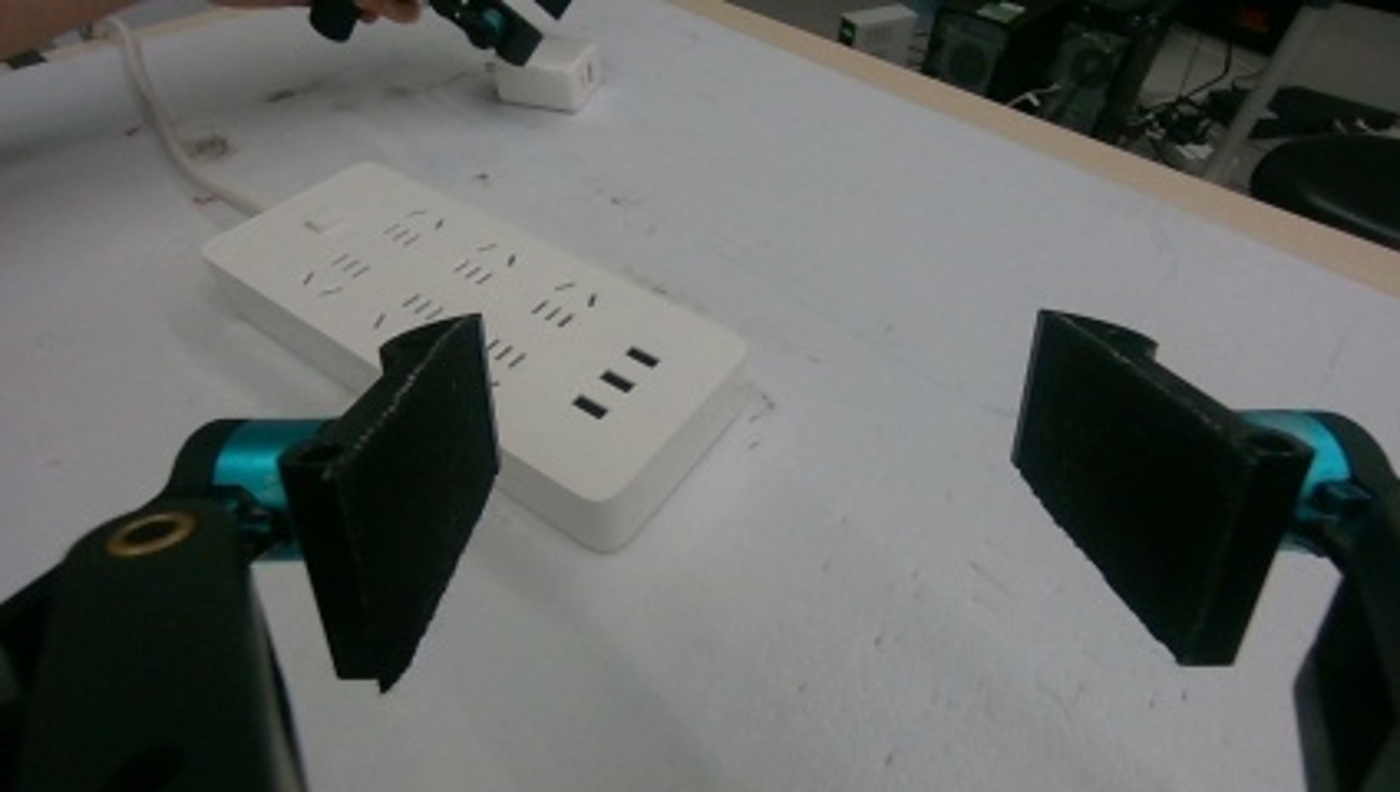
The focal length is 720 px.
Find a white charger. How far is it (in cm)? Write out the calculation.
Position in the image: (556, 80)
Endpoints: (496, 74), (599, 74)
Span in pixels = 599 - 496 = 103 px
True span ≈ 6.0 cm
Depth = focal length · true span / span in pixels = 720 · 6.0 / 103 = 41.9 cm
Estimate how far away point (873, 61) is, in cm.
49.9
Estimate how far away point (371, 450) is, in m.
0.076
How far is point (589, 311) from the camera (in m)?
0.264
